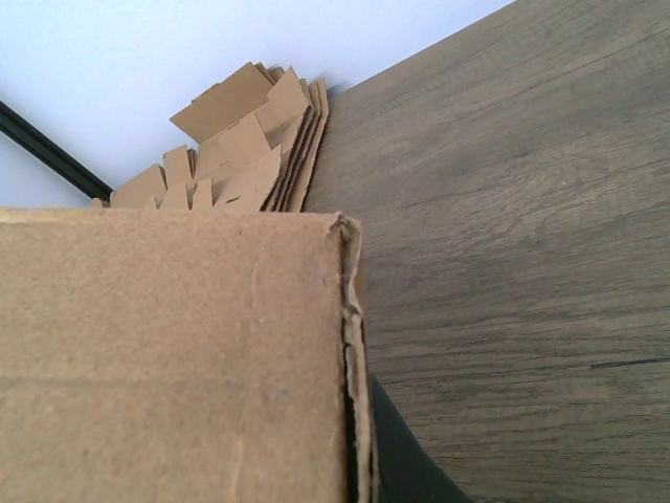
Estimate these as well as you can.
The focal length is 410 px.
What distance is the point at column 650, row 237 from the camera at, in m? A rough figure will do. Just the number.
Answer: 0.20
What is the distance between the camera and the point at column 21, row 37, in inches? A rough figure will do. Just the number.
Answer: 22
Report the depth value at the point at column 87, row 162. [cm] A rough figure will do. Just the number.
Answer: 75
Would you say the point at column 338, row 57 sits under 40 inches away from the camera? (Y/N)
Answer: Y
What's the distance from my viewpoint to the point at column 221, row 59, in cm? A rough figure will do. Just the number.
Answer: 54
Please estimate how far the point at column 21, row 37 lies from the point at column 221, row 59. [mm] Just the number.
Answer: 287
